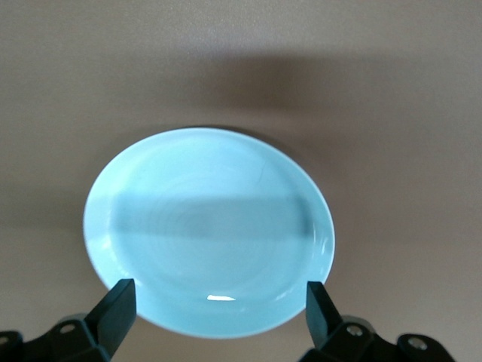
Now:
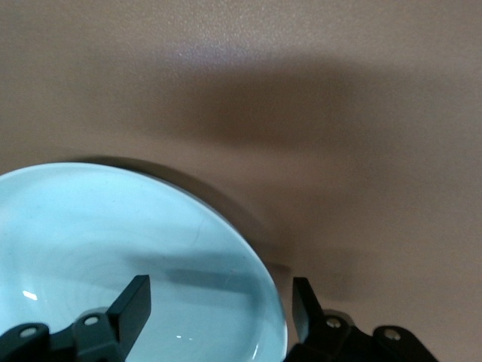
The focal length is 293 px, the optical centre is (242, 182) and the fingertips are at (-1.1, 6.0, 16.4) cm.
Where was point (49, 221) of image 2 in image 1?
[152, 181]
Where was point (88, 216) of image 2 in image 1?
[181, 172]
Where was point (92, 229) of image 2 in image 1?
[184, 182]
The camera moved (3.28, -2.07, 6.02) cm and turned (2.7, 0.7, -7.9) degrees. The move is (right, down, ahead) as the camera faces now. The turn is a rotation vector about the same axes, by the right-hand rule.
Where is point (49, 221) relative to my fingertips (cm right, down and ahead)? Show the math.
Same point in image 1: (152, 181)
Lens distortion: small
Corrected for the turn = (152, 181) rotated by (-2.7, -0.7, 7.9) degrees = (148, 182)
Parallax in x = 148 − 49 = 99 px
Pixels from centre = 148 − 242 = -94 px
Depth = (focal length × move right − pixels from centre × move ahead) ÷ parallax = (293 × 3.28 − (-94) × 6.02) ÷ 99 = (961.04 − (-565.88)) ÷ 99 = 1526.92 ÷ 99 = 15.4 cm
Right of the camera ≈ -10.3 cm
Down from the camera ≈ 2.1 cm
From the fingertips = (right, down, depth) − fingertips = (-10.3, 2.1, 15.4) − (-1.1, 6.0, 16.4) = (-9.2, -3.9, -1.0) cm
Between the fingers? no
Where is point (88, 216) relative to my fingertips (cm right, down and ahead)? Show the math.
Same point in image 1: (181, 172)
Lens distortion: small
Corrected for the turn = (181, 172) rotated by (-2.7, -0.7, 7.9) degrees = (178, 177)
Parallax in x = 178 − 88 = 90 px
Pixels from centre = 178 − 242 = -64 px
Depth = (focal length × move right − pixels from centre × move ahead) ÷ parallax = (293 × 3.28 − (-64) × 6.02) ÷ 90 = (961.04 − (-385.28)) ÷ 90 = 1346.32 ÷ 90 = 15.0 cm
Right of the camera = (x − centre x) × depth ÷ focal length = (88 − 242) × 15.0 ÷ 293 = -7.9 cm
Down from the camera = (y − centre y) × depth ÷ focal length = (216 − 182) × 15.0 ÷ 293 = 1.7 cm
From the fingertips = (right, down, depth) − fingertips = (-7.9, 1.7, 15.0) − (-1.1, 6.0, 16.4) = (-6.8, -4.3, -1.4) cm
Between the fingers? no
